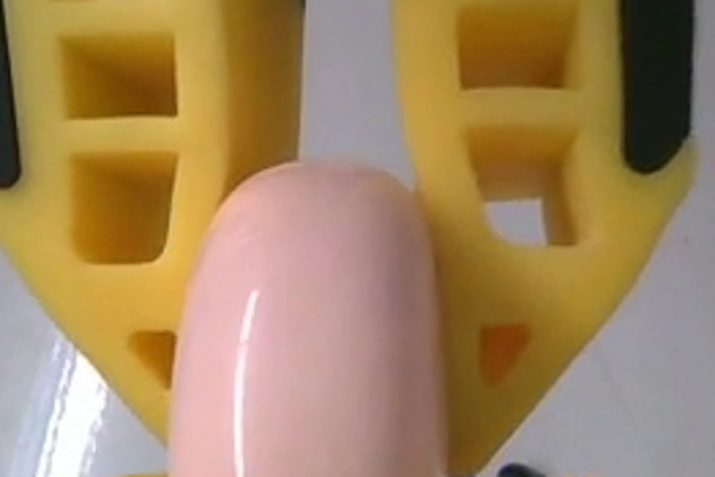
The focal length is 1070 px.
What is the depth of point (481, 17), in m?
0.092
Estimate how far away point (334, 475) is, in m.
0.073
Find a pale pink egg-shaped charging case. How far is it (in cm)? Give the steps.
Location: (309, 380)
Opposite edges: (170, 459), (443, 459)
Size in the image = 443 - 170 = 273 px
True size ≈ 2.0 cm
Depth = focal length · true size / size in the image = 1070 · 2.0 / 273 = 7.8 cm
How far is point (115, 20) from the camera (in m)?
0.094
